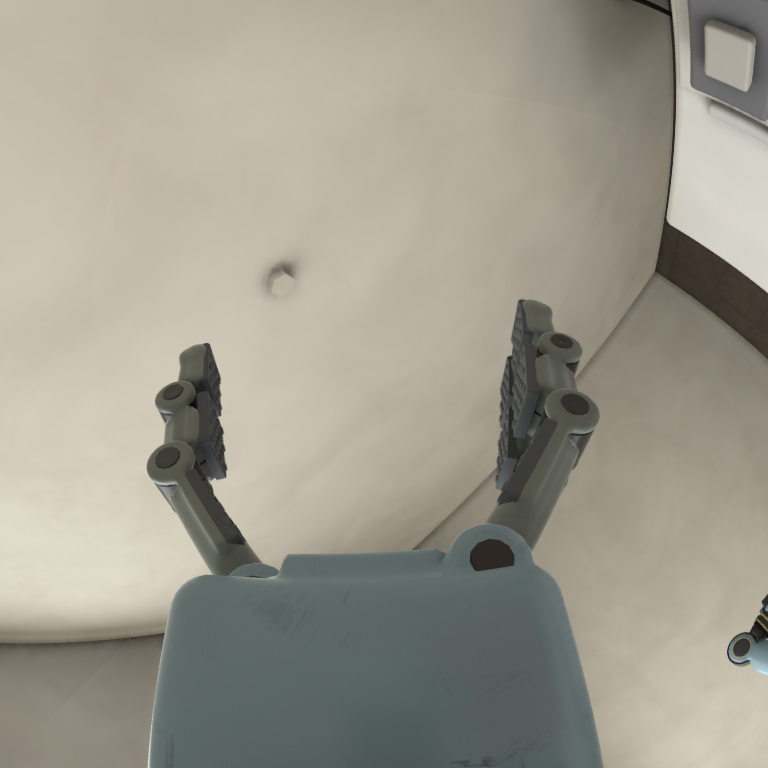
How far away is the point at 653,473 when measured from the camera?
162.0 cm

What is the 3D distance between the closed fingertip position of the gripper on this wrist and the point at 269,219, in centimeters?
37.2

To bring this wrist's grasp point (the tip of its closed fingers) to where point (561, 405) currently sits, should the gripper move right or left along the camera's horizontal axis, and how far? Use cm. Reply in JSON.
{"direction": "right", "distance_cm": 5.3}

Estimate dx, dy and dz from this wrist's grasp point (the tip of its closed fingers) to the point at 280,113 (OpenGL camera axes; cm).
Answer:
(-10.9, 29.7, -19.8)

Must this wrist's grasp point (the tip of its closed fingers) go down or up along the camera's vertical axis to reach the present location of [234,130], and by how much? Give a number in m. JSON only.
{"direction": "up", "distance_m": 0.267}

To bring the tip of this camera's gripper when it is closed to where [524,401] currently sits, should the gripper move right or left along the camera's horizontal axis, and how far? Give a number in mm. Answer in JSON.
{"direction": "right", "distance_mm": 46}

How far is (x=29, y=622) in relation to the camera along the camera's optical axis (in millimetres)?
533

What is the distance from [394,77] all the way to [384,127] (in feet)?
0.244

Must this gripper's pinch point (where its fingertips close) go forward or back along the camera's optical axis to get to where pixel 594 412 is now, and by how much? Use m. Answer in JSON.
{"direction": "back", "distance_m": 0.062}

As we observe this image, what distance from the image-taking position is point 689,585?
1332mm

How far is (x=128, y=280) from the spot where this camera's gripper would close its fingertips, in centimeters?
37.9

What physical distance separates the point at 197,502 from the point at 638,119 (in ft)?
4.332

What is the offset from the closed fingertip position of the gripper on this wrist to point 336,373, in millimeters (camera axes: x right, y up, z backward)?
(-81, 8, -562)

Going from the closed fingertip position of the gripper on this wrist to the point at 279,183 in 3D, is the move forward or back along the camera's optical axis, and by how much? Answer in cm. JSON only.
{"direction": "forward", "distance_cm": 26.0}

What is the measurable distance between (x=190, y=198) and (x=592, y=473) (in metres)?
2.102

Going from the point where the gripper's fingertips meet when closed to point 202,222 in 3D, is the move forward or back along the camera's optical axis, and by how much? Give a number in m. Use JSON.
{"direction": "forward", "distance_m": 0.234}

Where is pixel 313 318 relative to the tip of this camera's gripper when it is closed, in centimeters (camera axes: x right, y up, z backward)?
(-10.3, 9.2, -44.1)

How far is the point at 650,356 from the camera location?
5.798ft

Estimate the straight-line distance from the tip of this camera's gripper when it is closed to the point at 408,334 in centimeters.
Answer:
62.9

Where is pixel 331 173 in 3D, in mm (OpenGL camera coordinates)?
(-68, 275, -437)
